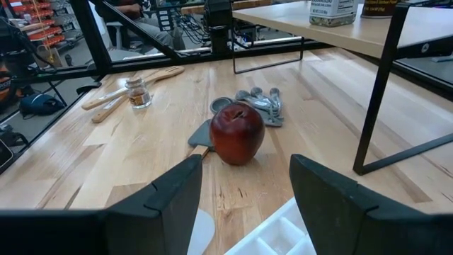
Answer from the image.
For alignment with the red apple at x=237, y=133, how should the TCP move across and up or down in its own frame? 0.1 cm to the right; 4.0 cm down
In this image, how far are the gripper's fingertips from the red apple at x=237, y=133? 15.0 cm
